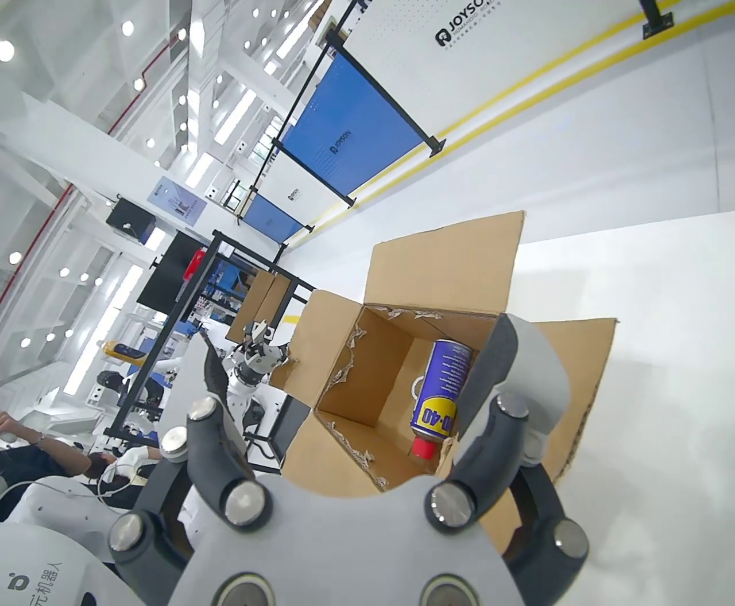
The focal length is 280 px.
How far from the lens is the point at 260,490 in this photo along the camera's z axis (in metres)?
0.061

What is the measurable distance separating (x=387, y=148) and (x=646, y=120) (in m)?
1.926

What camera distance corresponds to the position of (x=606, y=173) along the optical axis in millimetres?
1110

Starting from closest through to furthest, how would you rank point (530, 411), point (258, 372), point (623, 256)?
point (530, 411), point (623, 256), point (258, 372)

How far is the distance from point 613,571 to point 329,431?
0.370m

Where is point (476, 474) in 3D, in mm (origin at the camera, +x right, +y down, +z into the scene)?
(28, 42, 67)

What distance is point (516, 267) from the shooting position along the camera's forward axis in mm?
508

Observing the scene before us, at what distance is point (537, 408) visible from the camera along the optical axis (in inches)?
3.11

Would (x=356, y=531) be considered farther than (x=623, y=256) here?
No

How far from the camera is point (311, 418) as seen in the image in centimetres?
50.9

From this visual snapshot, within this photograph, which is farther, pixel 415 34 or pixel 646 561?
pixel 415 34

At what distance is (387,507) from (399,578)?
12 millimetres

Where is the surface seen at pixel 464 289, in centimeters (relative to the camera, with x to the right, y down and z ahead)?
(13.1, -1.3, 36.1)

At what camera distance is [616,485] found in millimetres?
281

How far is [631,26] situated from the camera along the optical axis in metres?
1.261

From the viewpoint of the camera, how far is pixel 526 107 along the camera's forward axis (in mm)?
1711

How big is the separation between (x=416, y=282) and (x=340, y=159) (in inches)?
111.42

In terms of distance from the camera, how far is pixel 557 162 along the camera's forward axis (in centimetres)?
133.7

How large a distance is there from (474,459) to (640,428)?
14.29 inches

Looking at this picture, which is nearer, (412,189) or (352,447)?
(352,447)

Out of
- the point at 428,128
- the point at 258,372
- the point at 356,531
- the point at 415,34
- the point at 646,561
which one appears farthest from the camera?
the point at 428,128

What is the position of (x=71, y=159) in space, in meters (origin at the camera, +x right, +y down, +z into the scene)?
(-3.344, -1.634, 2.965)

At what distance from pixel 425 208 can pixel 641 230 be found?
1.856 meters
